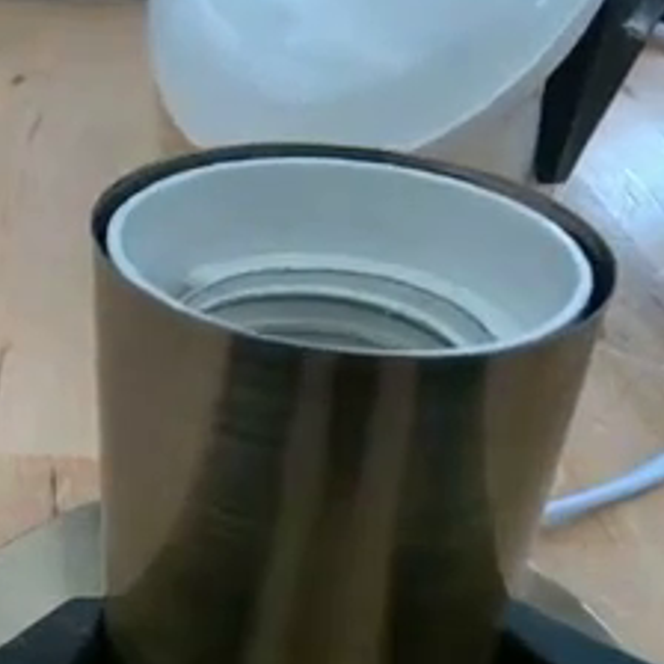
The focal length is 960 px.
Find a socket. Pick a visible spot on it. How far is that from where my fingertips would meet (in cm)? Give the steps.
Where the fingertips would meet: pixel (304, 642), depth ~ 11.0 cm
Socket: pixel (333, 496), depth ~ 7.4 cm
Forward = object depth - fingertip depth = 7.4 - 11.0 = -3.6 cm
Right of the fingertips ~ -0.1 cm
Down from the fingertips ~ -1.7 cm
Total distance = sqrt(forward**2 + right**2 + down**2) = sqrt((-3.6)**2 + (-0.1)**2 + (-1.7)**2) = 4.0 cm
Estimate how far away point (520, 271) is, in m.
0.089
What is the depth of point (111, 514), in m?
0.091
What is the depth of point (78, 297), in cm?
22.8
